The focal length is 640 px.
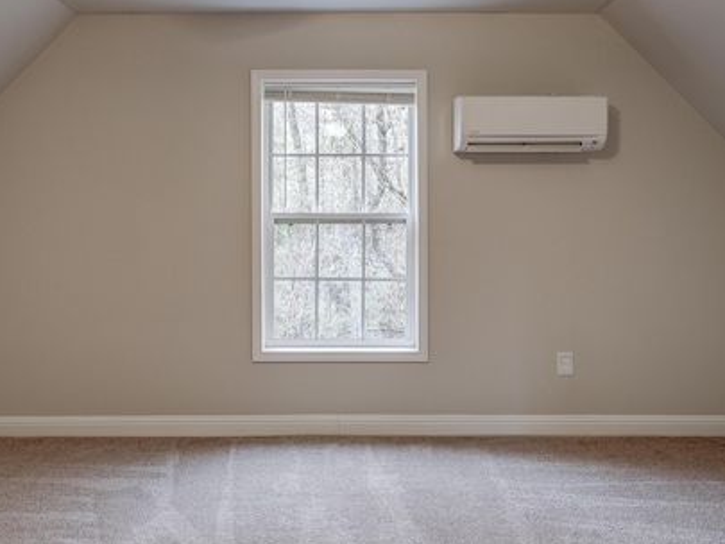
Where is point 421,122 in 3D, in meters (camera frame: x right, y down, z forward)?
(0.32, -0.83, 3.53)

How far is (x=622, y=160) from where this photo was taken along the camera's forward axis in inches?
141

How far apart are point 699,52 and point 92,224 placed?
3.24 m

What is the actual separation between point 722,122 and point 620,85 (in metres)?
0.55

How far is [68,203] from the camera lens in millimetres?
3465

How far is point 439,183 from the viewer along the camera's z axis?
3.56 metres

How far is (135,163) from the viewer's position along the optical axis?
3474mm

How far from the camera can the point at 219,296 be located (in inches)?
139

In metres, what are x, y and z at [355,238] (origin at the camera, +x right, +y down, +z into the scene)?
(-0.04, -0.19, 3.68)

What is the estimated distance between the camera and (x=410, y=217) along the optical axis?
11.9 feet

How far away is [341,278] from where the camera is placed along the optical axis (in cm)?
369

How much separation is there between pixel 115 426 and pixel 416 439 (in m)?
1.65

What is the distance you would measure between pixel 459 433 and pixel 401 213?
1262 millimetres

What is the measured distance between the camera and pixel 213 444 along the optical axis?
11.3 ft

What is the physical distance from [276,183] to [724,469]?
2685mm

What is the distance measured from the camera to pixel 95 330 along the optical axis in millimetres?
3510

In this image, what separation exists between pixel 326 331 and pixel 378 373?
0.38 metres

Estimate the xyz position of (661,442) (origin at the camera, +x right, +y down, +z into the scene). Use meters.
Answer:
(1.59, 0.91, 3.55)
